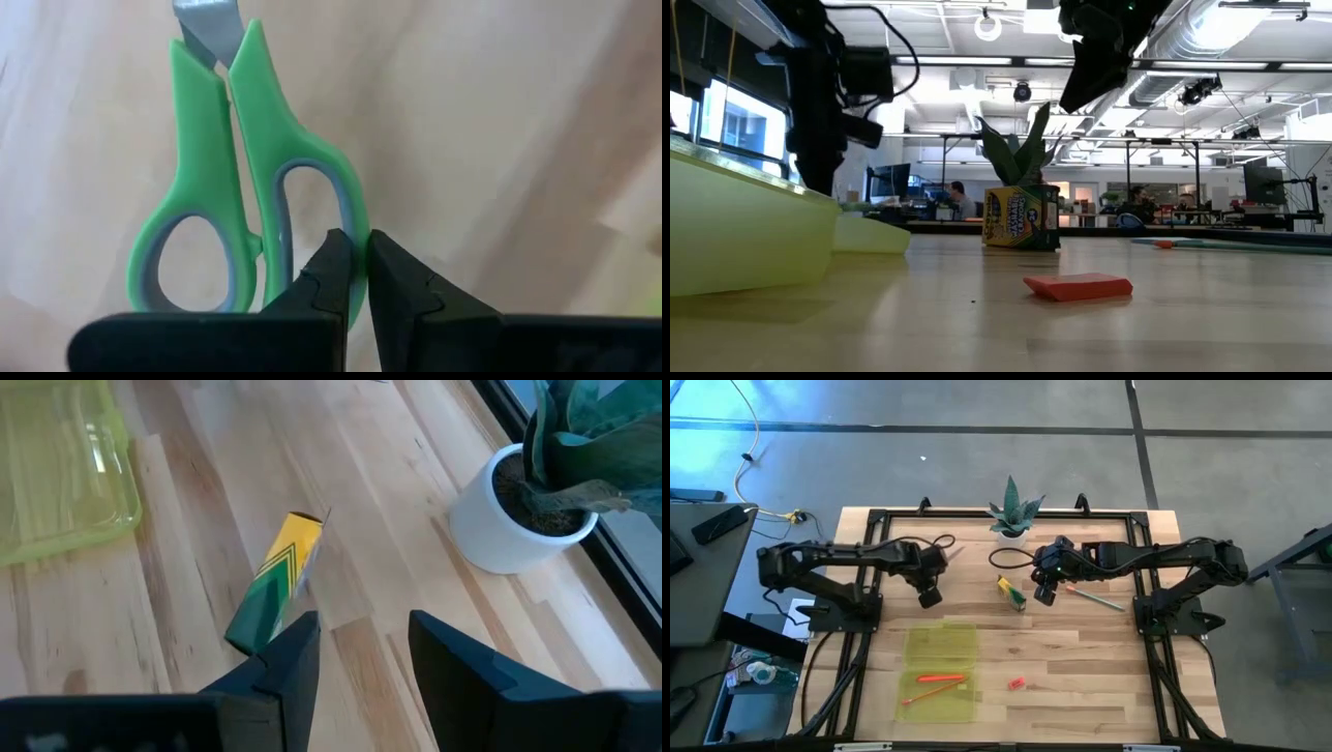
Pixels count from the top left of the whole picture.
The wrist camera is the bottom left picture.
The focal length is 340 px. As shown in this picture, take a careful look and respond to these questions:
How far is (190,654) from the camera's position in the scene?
0.881ft

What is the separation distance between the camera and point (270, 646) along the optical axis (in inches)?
3.02

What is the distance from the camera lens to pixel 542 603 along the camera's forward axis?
315 millimetres

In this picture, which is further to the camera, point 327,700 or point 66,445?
point 66,445

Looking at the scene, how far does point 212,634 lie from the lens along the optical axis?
10.85 inches

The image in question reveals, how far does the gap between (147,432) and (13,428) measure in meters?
0.122

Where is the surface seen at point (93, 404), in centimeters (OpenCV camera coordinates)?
(-25.1, -16.6, 33.9)

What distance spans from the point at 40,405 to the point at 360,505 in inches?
13.33

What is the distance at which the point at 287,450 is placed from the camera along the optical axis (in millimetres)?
345

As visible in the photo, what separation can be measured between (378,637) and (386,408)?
25.8cm

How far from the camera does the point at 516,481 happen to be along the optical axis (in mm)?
279

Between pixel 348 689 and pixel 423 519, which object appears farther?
pixel 423 519

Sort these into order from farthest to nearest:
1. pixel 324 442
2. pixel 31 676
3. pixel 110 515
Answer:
pixel 324 442
pixel 110 515
pixel 31 676

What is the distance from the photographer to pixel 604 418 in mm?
214

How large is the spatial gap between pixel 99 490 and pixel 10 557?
8.6cm

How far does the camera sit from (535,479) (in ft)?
0.762

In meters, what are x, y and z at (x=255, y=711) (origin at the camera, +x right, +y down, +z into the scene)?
(-0.011, 0.020, 0.045)
